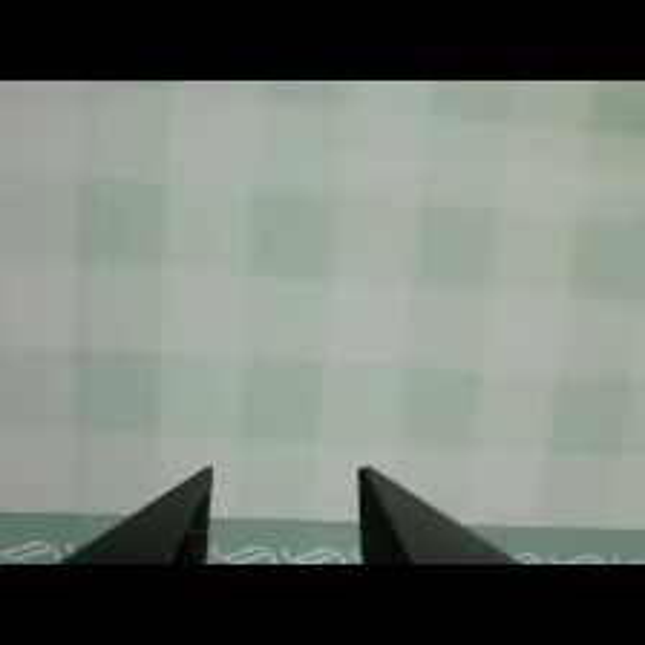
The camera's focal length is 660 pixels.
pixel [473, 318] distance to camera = 34.1 centimetres
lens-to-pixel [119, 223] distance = 31.9 centimetres
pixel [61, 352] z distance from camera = 32.3 centimetres
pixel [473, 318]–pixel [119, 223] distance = 18.4 centimetres
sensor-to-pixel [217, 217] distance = 32.3 centimetres
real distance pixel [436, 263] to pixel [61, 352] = 19.2 centimetres
